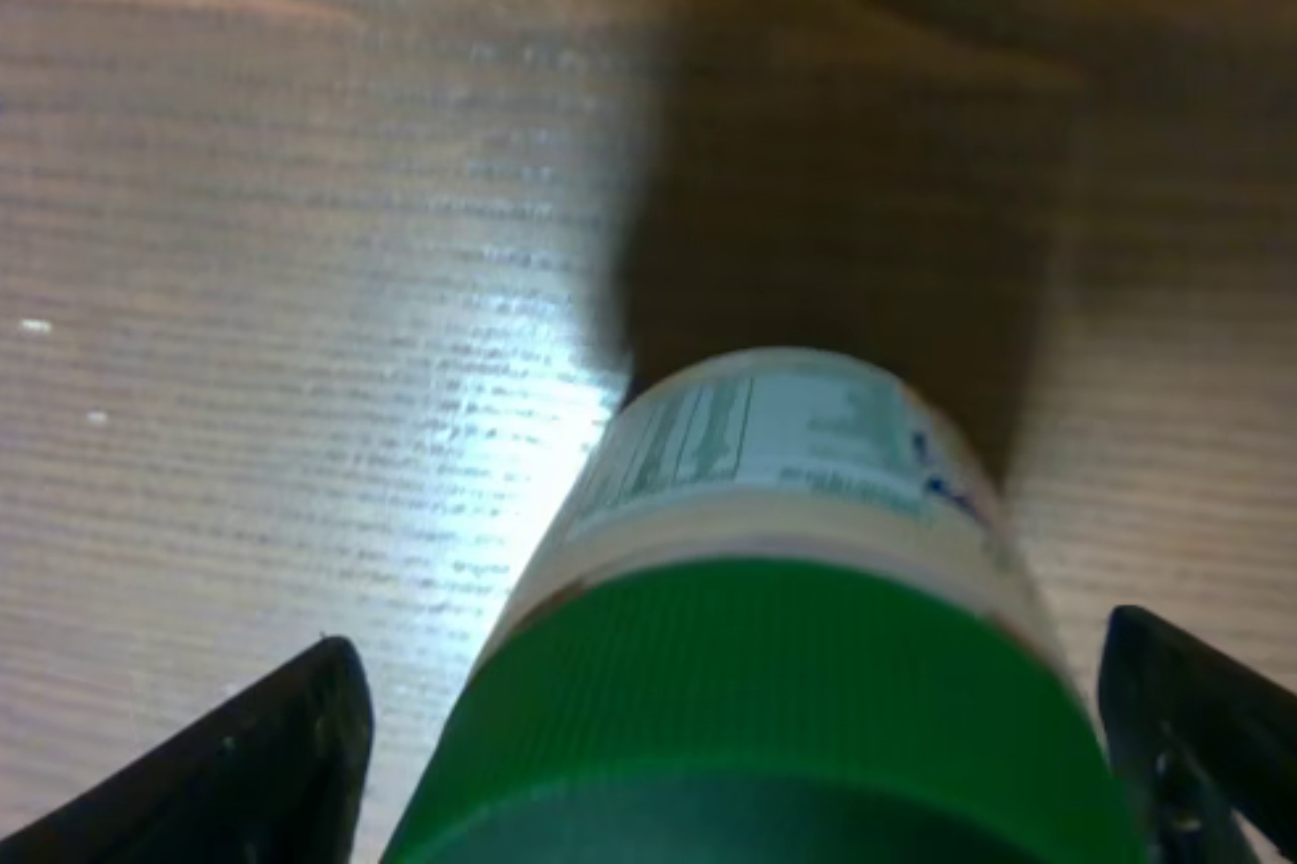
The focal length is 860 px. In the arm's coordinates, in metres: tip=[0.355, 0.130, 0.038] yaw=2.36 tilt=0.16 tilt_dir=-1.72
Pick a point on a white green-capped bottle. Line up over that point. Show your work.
White green-capped bottle: at (775, 683)
Where the gripper would land: (743, 510)
Offset right in the picture ≈ 0.007 m
Offset up in the picture ≈ 0.021 m (as if seen from straight overhead; perspective puts the point's pixel below the landing spot)
Picture right, in the arm's axes = (cos(yaw), sin(yaw)) = (cos(2.36), sin(2.36)) = (-0.710, 0.704)
Picture up, in the arm's axes = (-sin(yaw), cos(yaw)) = (-0.704, -0.710)
Move = offset right × picture right + offset up × picture up = 0.007 × (-0.710, 0.704) + 0.021 × (-0.704, -0.710) = (-0.020, -0.010) m
Target = tip + move = (0.355, 0.130) + (-0.020, -0.010) = (0.335, 0.120) m
Distance to move = √((-0.020)² + (-0.010)²) = 0.022 m
Lined up already (within 0.02 m)? 0.022 ≥ 0.02, so no
